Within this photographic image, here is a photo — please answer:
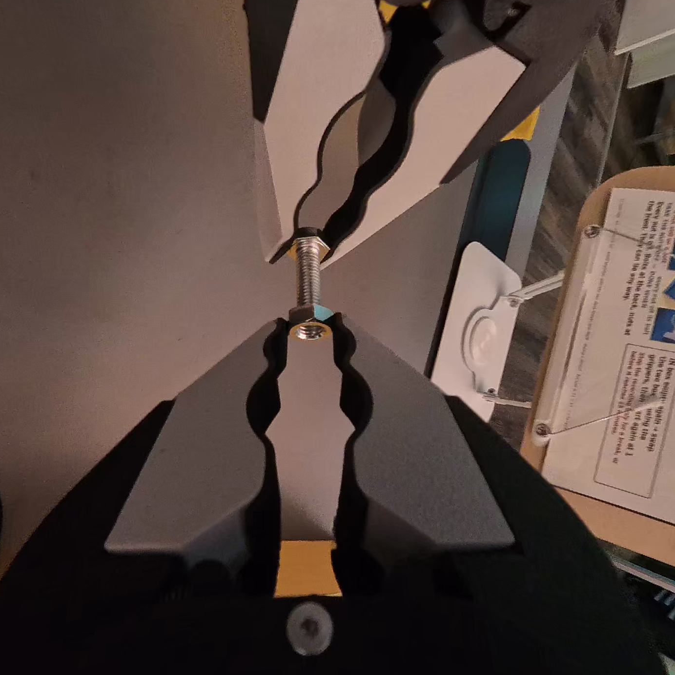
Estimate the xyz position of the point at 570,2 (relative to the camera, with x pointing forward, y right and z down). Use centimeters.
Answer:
(10.8, 5.8, -8.4)

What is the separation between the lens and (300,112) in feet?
0.383

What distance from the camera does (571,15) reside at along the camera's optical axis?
110 mm

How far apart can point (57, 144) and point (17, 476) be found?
0.195 meters

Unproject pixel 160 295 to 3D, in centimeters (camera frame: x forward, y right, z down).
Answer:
(26.5, -12.3, -2.8)

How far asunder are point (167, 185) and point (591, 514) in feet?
1.417

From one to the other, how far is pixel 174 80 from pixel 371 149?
18.0cm

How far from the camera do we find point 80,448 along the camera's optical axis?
0.785 ft

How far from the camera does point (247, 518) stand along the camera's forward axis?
0.221 ft

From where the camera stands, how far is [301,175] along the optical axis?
0.435ft

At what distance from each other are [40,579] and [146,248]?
9.34 inches

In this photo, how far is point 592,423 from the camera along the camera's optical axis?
36.1 centimetres

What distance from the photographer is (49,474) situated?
0.750 feet

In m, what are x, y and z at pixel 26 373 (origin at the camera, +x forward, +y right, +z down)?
(0.218, -0.182, 0.022)

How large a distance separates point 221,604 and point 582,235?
0.432m

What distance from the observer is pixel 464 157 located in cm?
13.9

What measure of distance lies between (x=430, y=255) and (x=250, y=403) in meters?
0.399

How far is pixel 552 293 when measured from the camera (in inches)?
97.59
